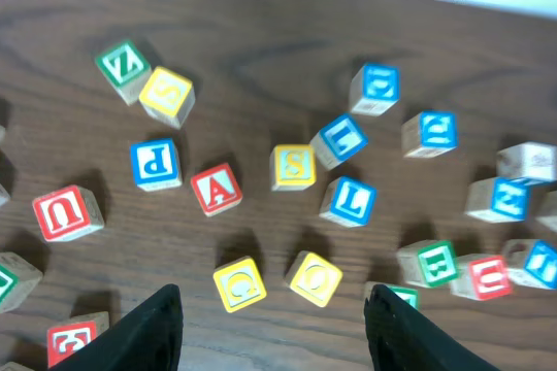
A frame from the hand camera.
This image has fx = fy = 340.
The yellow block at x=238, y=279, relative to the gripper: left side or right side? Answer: left
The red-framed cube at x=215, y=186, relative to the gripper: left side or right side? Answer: left
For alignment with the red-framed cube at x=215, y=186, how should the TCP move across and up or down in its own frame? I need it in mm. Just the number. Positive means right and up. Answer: -40, -34
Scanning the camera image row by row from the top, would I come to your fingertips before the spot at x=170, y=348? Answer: yes
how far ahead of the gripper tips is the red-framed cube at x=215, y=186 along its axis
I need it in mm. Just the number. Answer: 146
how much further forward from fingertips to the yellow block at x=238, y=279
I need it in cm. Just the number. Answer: 11.0
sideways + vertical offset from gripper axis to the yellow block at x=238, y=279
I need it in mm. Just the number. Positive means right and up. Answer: -22, -89
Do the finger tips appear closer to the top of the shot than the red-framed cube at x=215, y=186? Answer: no
